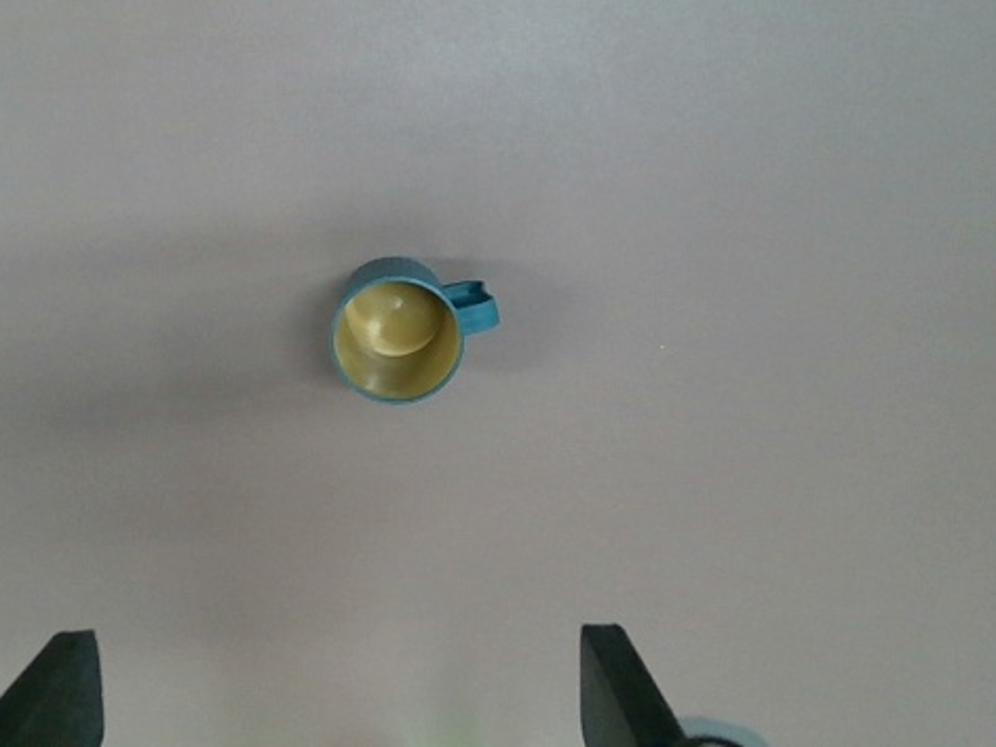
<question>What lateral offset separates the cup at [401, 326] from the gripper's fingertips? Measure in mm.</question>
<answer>From here, 19 millimetres right.</answer>
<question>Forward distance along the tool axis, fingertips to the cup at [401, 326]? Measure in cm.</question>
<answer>43.5 centimetres along the approach axis.</answer>
